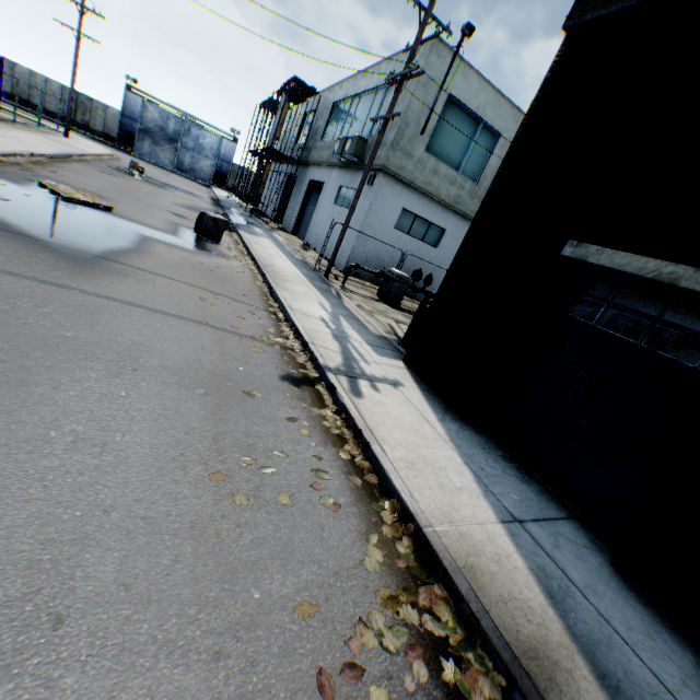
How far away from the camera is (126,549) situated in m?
2.30

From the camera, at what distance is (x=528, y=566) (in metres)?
3.42

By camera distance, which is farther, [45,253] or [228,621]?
[45,253]

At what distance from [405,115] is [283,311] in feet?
38.3

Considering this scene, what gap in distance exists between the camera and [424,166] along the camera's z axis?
52.4 ft

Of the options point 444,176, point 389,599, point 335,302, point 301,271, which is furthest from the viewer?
point 444,176

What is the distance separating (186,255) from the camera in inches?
375

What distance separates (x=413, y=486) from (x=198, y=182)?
4657 cm

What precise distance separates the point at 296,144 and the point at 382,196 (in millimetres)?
17121

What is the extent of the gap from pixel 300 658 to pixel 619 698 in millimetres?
2373

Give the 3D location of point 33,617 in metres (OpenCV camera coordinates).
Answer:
(-1.66, 1.40, 1.83)

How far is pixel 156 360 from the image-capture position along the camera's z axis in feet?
14.5

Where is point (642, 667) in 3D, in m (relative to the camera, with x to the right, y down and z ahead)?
(2.39, 2.60, 2.86)

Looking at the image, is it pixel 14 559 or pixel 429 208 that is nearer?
pixel 14 559

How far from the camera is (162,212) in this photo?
1384 centimetres

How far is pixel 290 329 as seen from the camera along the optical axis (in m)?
7.32

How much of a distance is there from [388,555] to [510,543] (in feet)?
4.66

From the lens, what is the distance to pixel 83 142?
25266mm

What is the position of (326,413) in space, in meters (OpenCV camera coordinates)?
(-0.33, 0.89, 4.86)

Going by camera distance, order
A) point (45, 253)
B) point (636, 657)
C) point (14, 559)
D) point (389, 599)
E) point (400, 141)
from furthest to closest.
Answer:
point (400, 141), point (45, 253), point (636, 657), point (389, 599), point (14, 559)

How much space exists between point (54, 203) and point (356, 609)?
37.2 ft

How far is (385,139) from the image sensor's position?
15555mm

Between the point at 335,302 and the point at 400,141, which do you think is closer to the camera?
the point at 335,302
